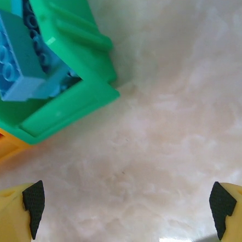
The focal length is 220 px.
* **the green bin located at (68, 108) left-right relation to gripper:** Left
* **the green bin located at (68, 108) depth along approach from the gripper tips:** 100mm
